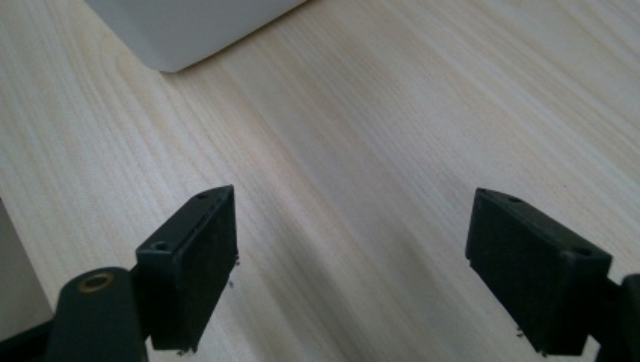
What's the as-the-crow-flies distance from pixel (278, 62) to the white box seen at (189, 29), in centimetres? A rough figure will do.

4 centimetres

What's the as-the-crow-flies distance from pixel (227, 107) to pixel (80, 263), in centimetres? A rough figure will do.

9 centimetres

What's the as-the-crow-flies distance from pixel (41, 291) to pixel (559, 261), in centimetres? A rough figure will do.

17 centimetres

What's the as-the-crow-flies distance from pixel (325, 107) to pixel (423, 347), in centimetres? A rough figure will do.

10 centimetres

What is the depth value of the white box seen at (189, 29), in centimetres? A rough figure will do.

13 centimetres

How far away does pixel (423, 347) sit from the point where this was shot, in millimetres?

117 millimetres

